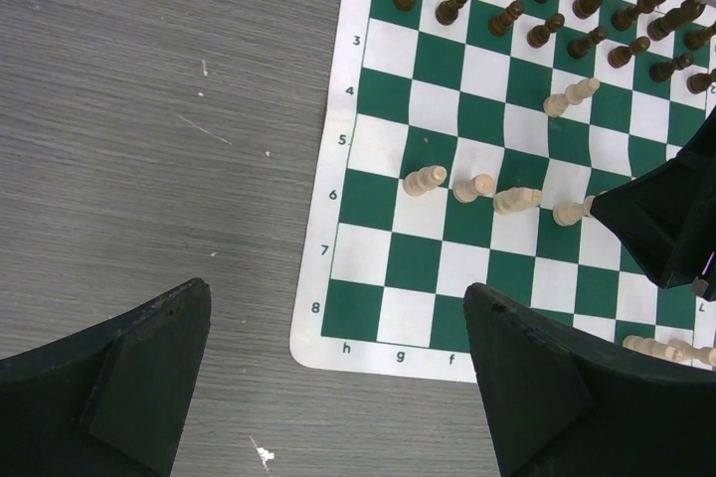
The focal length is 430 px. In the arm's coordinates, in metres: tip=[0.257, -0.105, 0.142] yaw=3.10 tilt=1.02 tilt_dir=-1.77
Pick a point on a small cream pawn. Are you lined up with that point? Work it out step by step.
Small cream pawn: pixel (423, 181)
Going straight down, the gripper lands at: (290, 295)
Gap right in the image ≈ 0.078 m
Gap up in the image ≈ 0.070 m
Image right, in the arm's axes = (cos(yaw), sin(yaw)) = (cos(3.10), sin(3.10)) = (-0.999, 0.042)
Image up, in the arm's axes = (-sin(yaw), cos(yaw)) = (-0.042, -0.999)
Move = gap right × image right + gap up × image up = 0.078 × (-0.999, 0.042) + 0.070 × (-0.042, -0.999) = (-0.081, -0.067) m
Target = tip + move = (0.257, -0.105) + (-0.081, -0.067) = (0.176, -0.172) m
Distance to move = √((-0.081)² + (-0.067)²) = 0.105 m
Lined up (within 0.02 m)? 0.105 ≥ 0.02, so no
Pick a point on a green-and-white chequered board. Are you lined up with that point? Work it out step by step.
Green-and-white chequered board: pixel (441, 88)
Going straight down, the gripper lands at: (290, 295)
Gap right in the image ≈ 0.103 m
Gap up in the image ≈ 0.145 m
Image right, in the arm's axes = (cos(yaw), sin(yaw)) = (cos(3.10), sin(3.10)) = (-0.999, 0.042)
Image up, in the arm's axes = (-sin(yaw), cos(yaw)) = (-0.042, -0.999)
Move = gap right × image right + gap up × image up = 0.103 × (-0.999, 0.042) + 0.145 × (-0.042, -0.999) = (-0.109, -0.141) m
Target = tip + move = (0.257, -0.105) + (-0.109, -0.141) = (0.148, -0.246) m
Distance to move = √((-0.109)² + (-0.141)²) = 0.178 m
Lined up (within 0.02 m)? 0.178 ≥ 0.02, so no
